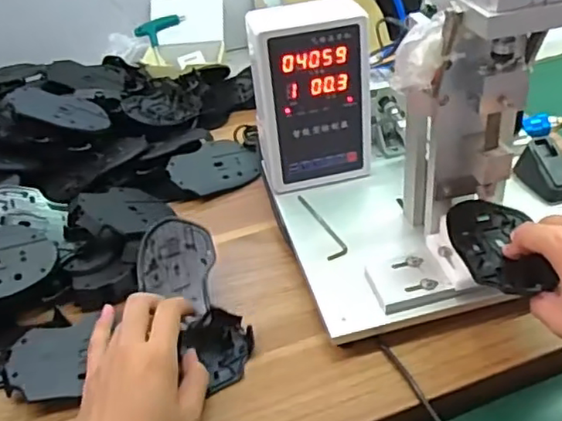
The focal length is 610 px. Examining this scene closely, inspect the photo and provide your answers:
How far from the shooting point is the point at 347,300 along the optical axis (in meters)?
0.517

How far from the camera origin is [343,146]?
2.081 feet

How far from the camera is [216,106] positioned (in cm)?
84.7

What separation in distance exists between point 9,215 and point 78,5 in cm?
52.6

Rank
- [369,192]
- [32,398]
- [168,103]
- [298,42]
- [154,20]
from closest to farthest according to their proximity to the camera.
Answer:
[32,398] → [298,42] → [369,192] → [168,103] → [154,20]

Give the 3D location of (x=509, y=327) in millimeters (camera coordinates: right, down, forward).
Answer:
(191, 98, 504)

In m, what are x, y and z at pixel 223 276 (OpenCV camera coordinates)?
(-0.056, 0.066, 0.605)

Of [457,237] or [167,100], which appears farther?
[167,100]

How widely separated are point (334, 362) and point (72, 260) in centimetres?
27.4

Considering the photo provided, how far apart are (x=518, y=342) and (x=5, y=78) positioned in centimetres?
75.6

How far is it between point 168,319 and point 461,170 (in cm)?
26.8

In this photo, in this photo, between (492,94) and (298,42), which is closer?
(492,94)

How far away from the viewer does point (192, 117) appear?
2.651ft

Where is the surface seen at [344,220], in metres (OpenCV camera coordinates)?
(0.063, 0.010, 0.606)

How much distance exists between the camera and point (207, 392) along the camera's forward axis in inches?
18.57

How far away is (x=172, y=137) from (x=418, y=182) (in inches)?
13.71

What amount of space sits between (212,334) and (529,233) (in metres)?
0.286

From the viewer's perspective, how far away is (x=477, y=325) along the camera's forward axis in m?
0.517

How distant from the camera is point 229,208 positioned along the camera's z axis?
2.273 feet

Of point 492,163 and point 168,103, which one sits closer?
point 492,163

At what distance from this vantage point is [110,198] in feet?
2.042

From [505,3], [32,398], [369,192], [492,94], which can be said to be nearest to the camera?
[505,3]

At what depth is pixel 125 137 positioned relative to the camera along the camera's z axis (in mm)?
733
